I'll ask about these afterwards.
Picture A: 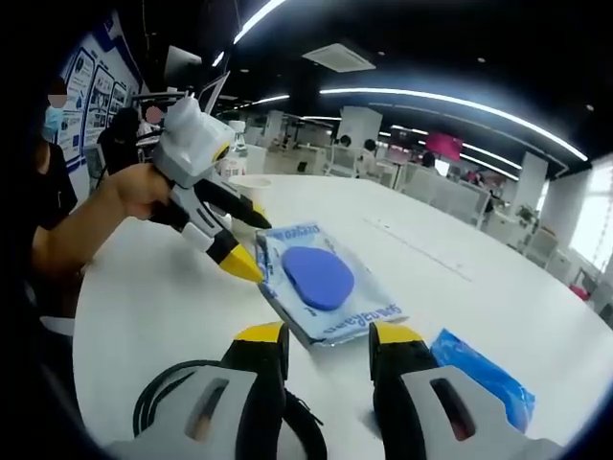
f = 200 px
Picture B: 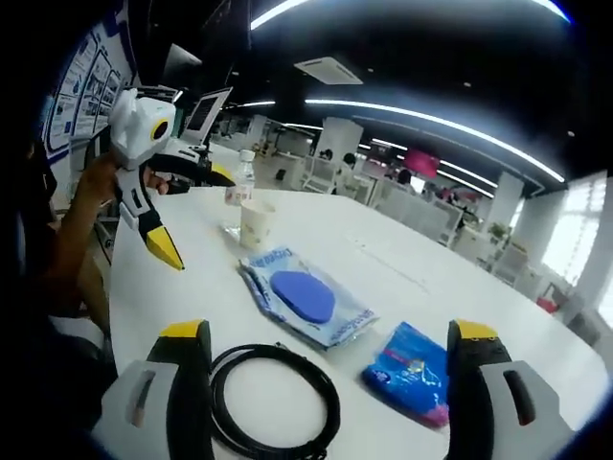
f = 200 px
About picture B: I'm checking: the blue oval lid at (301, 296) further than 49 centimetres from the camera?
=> no
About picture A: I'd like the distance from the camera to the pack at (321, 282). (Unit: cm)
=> 22.0 centimetres
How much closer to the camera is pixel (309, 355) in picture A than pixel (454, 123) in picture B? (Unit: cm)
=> 267.1 centimetres
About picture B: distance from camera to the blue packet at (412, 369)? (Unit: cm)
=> 17.4 centimetres
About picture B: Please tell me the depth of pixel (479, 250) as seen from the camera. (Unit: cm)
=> 234.7 centimetres
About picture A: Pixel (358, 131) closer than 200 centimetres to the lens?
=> no
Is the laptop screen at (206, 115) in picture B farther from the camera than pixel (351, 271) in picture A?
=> yes
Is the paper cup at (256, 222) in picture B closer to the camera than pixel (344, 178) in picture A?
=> yes
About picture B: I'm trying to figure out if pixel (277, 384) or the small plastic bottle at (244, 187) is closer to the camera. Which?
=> pixel (277, 384)
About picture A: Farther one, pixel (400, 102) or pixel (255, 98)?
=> pixel (255, 98)
